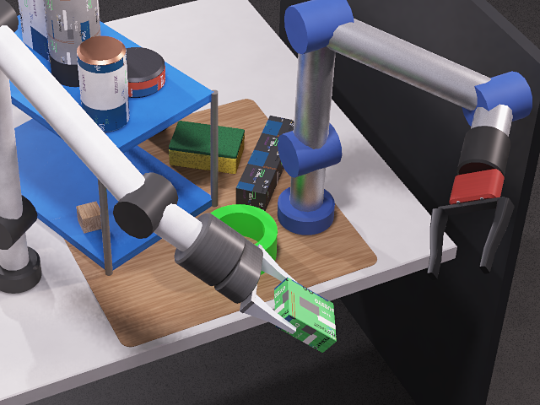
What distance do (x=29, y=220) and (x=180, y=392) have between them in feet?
2.612

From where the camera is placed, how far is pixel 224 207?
1.960 m

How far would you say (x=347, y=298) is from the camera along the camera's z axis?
2690 mm

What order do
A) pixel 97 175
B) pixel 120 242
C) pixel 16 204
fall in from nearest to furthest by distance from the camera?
pixel 97 175 → pixel 16 204 → pixel 120 242

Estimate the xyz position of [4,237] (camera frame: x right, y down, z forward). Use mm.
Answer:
(-368, 49, 1806)

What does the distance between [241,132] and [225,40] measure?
0.321 meters

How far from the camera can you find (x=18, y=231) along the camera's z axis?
5.938 feet

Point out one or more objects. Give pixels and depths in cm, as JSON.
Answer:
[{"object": "can", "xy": [144, 72], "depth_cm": 186.2}]

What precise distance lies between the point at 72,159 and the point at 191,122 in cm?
20.1

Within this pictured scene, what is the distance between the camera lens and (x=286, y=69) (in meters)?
2.310

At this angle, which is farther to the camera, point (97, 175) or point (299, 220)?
point (299, 220)

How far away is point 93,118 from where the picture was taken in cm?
179.5

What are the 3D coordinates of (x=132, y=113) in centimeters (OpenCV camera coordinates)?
(-19.5, -12.6, 184.6)

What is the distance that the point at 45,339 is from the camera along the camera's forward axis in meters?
1.817

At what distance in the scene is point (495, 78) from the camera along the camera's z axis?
1.786 m

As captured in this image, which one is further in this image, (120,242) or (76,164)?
(76,164)

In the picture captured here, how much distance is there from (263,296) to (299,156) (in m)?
0.210

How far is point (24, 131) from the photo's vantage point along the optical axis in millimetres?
2135
